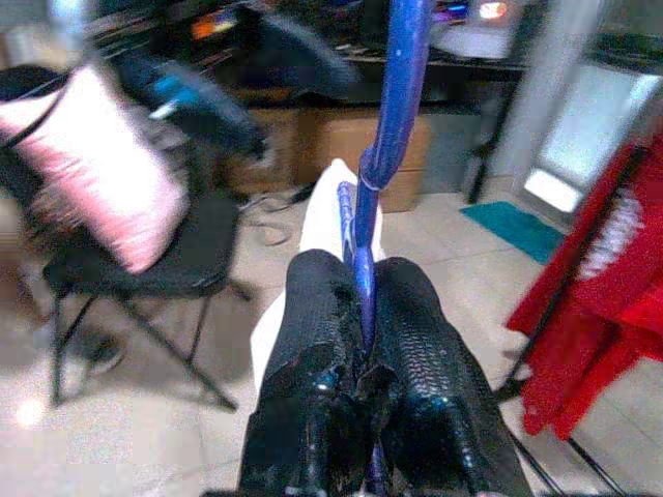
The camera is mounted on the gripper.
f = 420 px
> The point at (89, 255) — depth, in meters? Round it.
Around 0.89 meters.
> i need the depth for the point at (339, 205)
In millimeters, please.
Around 140 millimeters.
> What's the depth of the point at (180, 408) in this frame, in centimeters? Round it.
Around 102 centimeters.
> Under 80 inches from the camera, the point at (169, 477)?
Yep.
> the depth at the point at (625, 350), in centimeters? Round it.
Around 74 centimeters.
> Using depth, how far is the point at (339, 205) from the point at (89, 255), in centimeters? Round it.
Around 92 centimeters.
